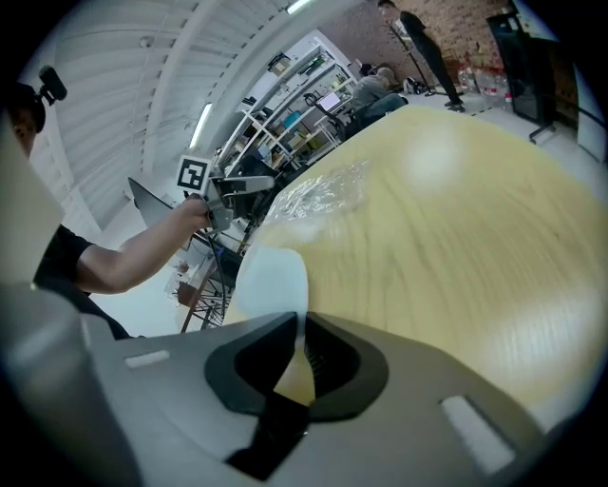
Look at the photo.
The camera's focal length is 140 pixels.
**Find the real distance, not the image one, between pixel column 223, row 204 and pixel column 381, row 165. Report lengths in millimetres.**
approximately 302 mm

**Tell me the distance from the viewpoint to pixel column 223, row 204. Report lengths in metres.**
approximately 0.252 m

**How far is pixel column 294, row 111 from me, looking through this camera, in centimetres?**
approximately 228.9 cm

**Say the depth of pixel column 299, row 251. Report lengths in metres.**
approximately 0.247 m

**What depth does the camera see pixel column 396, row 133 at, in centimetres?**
approximately 24.0 cm

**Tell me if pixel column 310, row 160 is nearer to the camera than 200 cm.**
no

